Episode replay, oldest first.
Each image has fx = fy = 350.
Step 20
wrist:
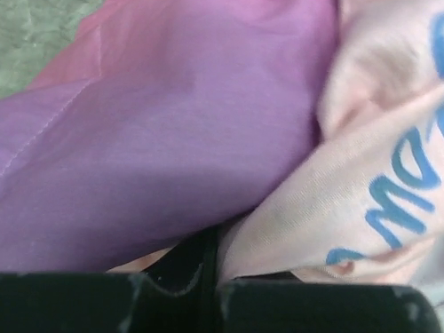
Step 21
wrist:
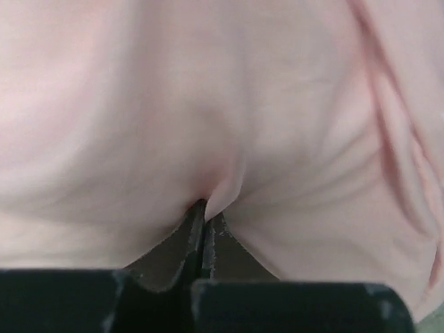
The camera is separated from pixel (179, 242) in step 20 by 10.7 centimeters.
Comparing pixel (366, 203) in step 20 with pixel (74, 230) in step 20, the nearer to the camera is pixel (366, 203) in step 20.
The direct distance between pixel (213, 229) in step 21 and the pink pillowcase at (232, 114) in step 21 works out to 5.3 centimeters.
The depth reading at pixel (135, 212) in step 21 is 14.1 centimeters.
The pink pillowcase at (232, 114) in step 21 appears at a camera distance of 14.5 centimeters.
